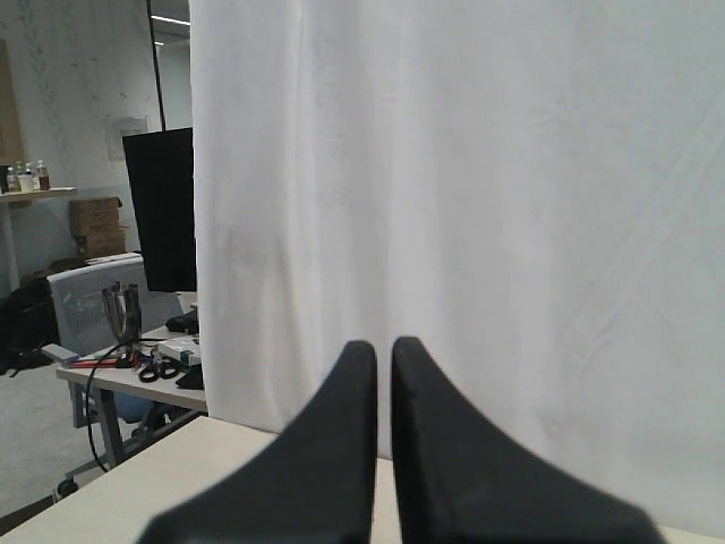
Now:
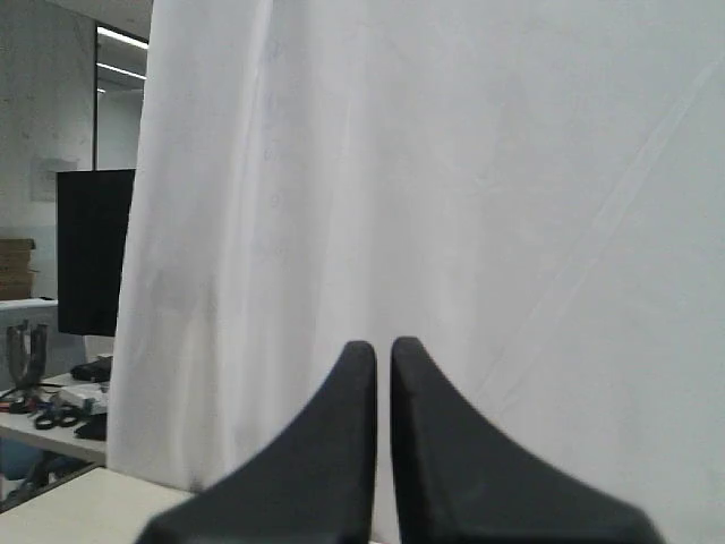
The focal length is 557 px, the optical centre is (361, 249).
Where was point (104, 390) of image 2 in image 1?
[198, 342]
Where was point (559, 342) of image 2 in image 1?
[654, 273]
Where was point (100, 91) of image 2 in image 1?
[158, 44]
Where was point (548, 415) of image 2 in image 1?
[645, 350]
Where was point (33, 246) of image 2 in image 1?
[120, 204]
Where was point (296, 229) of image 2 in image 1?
[357, 175]
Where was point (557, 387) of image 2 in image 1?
[654, 320]
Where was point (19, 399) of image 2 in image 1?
[123, 355]
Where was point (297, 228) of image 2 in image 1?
[358, 174]
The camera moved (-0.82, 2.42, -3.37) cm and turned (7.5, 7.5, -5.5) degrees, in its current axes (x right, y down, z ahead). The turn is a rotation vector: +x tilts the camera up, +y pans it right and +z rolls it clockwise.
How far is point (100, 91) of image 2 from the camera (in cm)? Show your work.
Match in image 1: (158, 44)
Lens distortion: small
Corrected for the turn = (158, 44) rotated by (-7.5, -7.5, 5.5) degrees = (99, 93)
Shift in y = 93 - 91 = 2 px, too small to triangulate
Depth by eye ~ 477.7 cm
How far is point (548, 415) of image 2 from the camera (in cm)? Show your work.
Match in image 1: (645, 350)
Lens distortion: small
Corrected for the turn = (645, 350) rotated by (-7.5, -7.5, 5.5) degrees = (553, 443)
Shift in y = 443 - 415 = 28 px
Pixels from centre = 443 - 249 = 194 px
Depth = (focal length * move down - pixels from centre * move ahead) / shift = (557 * 2.42 - 194 * (-3.37)) / 28 = (1347.94 - (-653.78)) / 28 = 2001.72 / 28 = 71.5 cm
